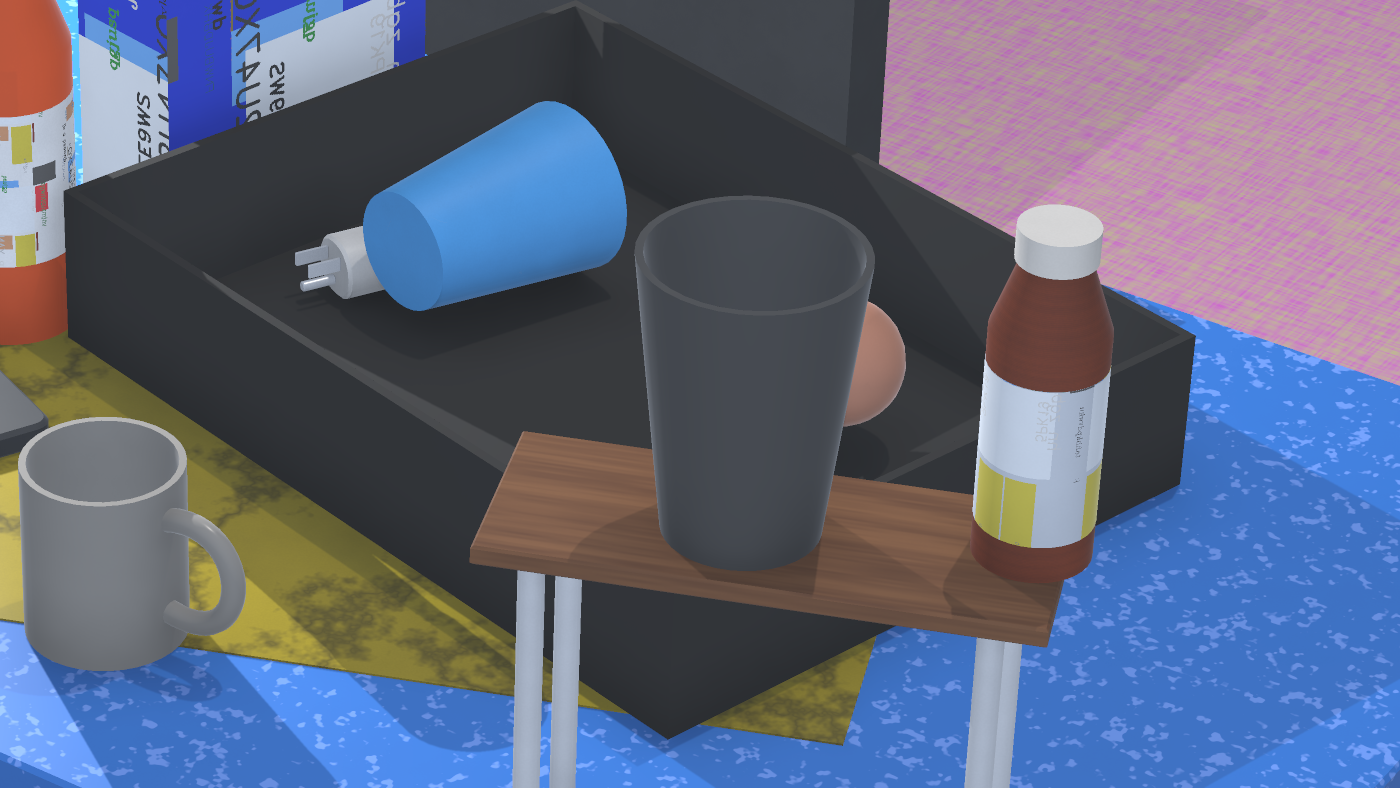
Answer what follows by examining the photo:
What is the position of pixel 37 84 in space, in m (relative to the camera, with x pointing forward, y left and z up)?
(2.113, 0.287, 0.134)

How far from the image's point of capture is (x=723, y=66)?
366.9cm

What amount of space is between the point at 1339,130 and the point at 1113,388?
209.3cm

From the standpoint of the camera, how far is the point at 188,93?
2195mm

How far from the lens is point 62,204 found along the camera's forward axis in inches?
84.82

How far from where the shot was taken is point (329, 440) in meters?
2.050

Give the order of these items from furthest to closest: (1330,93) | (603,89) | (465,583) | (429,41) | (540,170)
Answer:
(1330,93)
(429,41)
(603,89)
(540,170)
(465,583)

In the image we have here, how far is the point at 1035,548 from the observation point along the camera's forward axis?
68.14 inches

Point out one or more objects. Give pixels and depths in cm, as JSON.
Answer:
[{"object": "cup", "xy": [499, 212], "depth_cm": 216.7}, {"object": "bottle", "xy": [1044, 403], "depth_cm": 169.9}]

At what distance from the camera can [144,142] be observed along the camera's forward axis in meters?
2.212

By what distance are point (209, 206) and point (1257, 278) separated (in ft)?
5.916

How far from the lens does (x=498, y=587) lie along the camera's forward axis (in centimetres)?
199.1

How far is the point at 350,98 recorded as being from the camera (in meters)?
2.237

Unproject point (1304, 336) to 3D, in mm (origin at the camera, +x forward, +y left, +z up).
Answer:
(3805, -472, 45)

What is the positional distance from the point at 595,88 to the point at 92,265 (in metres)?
0.296

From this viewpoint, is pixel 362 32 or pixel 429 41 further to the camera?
pixel 429 41

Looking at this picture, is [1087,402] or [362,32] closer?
[1087,402]

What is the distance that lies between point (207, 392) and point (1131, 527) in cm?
40.3
